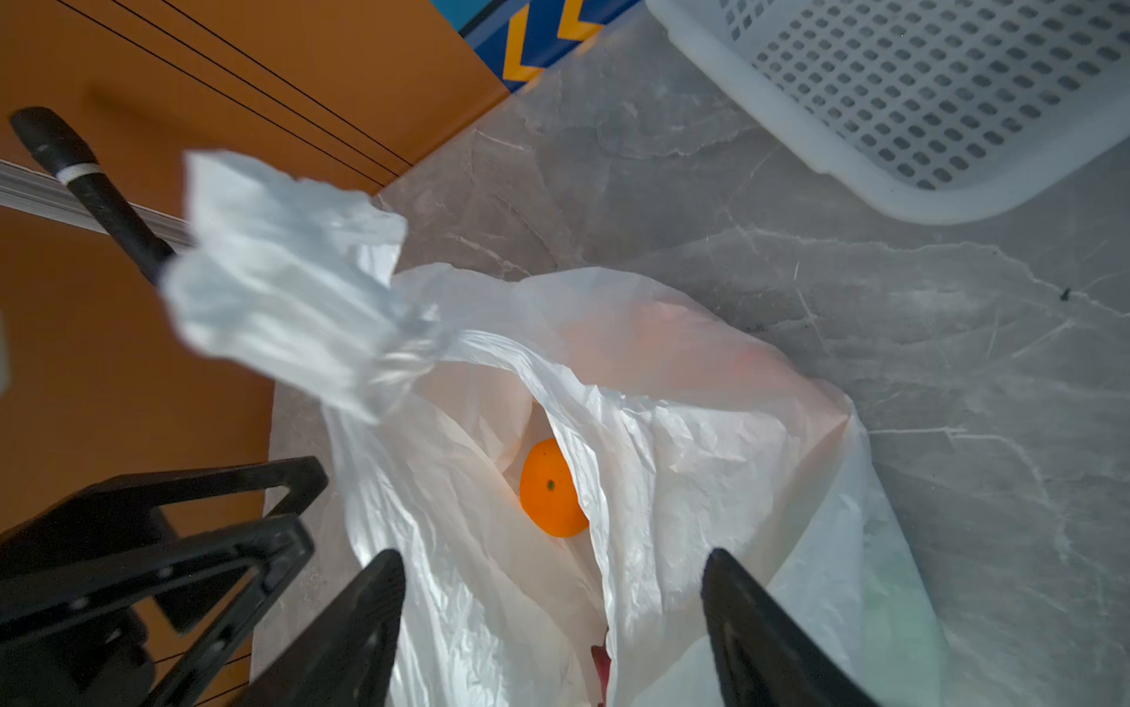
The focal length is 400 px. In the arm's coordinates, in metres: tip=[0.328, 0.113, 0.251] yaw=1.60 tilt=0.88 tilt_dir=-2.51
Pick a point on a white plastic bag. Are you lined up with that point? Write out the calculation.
White plastic bag: at (715, 450)
Spot straight below the gripper: (681, 504)
Error right in the image ≈ 0.015 m
Error up in the image ≈ 0.023 m
Image right, in the arm's axes = (cos(yaw), sin(yaw)) = (cos(1.60), sin(1.60)) = (-0.029, 1.000)
Image up, in the arm's axes = (-sin(yaw), cos(yaw)) = (-1.000, -0.029)
Move = error right × image right + error up × image up = 0.015 × (-0.029, 1.000) + 0.023 × (-1.000, -0.029) = (-0.023, 0.014) m
New position = tip + move = (0.328, 0.113) + (-0.023, 0.014) = (0.305, 0.127) m
Length of the move = √((-0.023)² + 0.014²) = 0.027 m
Lined up (within 0.02 m)? 0.027 ≥ 0.02, so no
